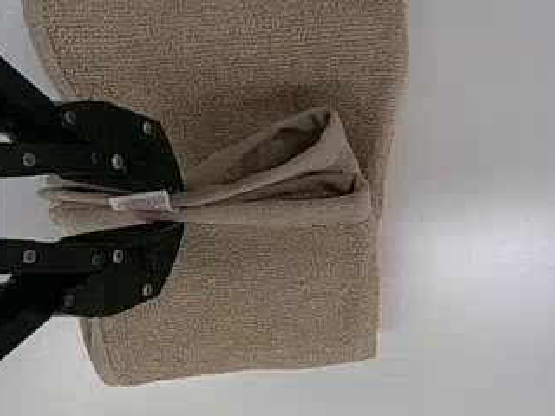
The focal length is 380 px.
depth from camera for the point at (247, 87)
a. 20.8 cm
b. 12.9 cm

a

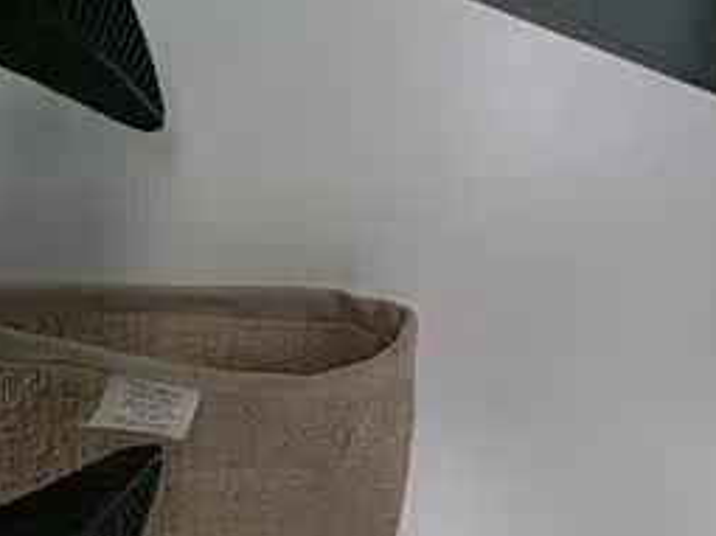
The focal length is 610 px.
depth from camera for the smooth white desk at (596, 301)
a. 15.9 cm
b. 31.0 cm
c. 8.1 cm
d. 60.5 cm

b

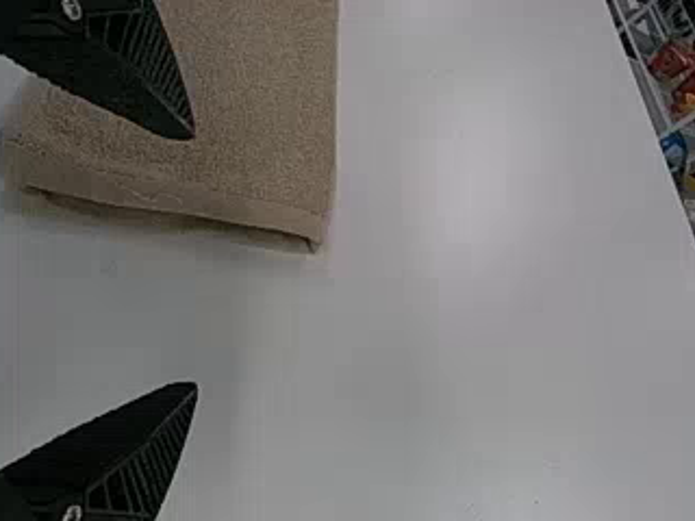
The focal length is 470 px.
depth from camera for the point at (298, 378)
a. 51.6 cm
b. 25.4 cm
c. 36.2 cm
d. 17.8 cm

b

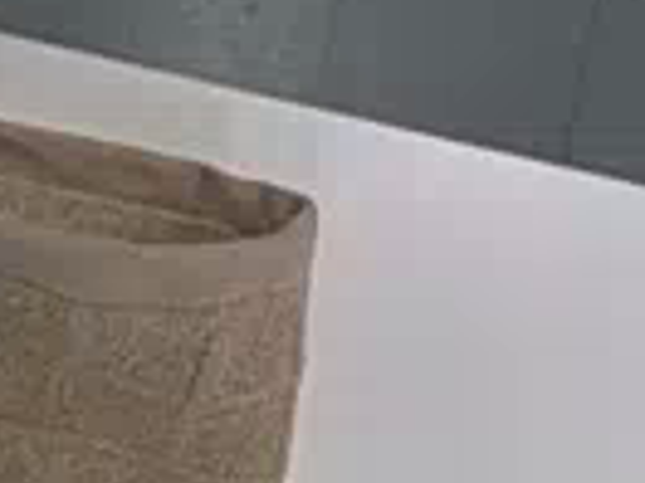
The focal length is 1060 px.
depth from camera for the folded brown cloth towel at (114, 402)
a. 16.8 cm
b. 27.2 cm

b

